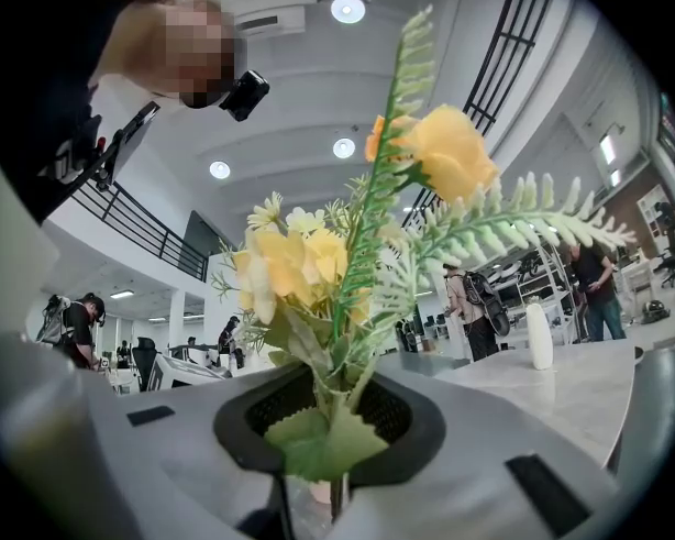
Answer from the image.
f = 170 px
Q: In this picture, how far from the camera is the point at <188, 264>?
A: The point at <188, 264> has a depth from the camera of 3.22 metres.
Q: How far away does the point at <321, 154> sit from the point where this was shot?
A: The estimated depth of the point at <321, 154> from the camera is 4.11 metres.
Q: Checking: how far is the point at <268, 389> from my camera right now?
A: Seen from the camera, the point at <268, 389> lies at a depth of 0.07 metres.
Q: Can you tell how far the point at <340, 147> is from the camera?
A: In this image, the depth of the point at <340, 147> is roughly 3.12 metres.
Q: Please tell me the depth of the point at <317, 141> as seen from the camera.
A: The point at <317, 141> has a depth from the camera of 3.73 metres.
